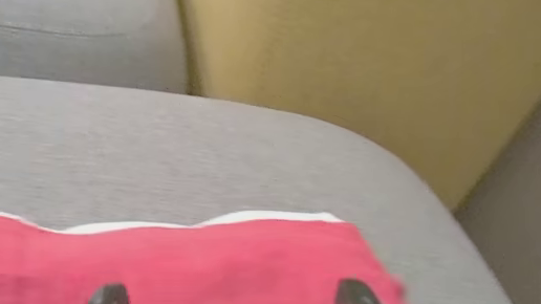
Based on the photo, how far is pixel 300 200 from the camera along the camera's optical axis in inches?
11.11

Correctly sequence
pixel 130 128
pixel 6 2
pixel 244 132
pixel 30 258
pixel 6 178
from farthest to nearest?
1. pixel 6 2
2. pixel 244 132
3. pixel 130 128
4. pixel 6 178
5. pixel 30 258

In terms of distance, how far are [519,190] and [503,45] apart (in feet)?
0.597

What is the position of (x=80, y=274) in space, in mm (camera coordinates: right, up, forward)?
(-72, -45, 186)

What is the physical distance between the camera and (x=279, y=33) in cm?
43.8

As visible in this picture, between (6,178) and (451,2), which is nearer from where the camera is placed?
(6,178)

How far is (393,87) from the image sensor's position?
45.5 centimetres

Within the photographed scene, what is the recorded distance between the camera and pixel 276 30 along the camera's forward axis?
438 millimetres

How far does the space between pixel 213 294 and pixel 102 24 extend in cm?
31.3

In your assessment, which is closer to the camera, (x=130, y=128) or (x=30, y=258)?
(x=30, y=258)

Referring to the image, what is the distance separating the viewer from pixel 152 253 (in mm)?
202

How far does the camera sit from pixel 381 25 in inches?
16.61

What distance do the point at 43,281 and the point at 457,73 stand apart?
1.258ft

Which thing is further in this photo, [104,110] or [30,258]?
[104,110]

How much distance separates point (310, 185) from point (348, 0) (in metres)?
0.172

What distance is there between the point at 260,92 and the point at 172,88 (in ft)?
0.260

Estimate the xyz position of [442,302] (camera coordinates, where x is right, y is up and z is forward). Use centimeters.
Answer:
(8.6, -7.5, 25.6)

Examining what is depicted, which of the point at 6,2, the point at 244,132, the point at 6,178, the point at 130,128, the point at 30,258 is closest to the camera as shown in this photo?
the point at 30,258

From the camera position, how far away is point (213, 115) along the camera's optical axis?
333mm

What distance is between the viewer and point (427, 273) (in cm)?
27.2

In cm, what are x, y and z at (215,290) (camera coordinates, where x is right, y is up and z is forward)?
(-2.2, -5.5, 19.9)

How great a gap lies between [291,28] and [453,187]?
24.7 centimetres

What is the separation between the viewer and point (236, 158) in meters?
0.297
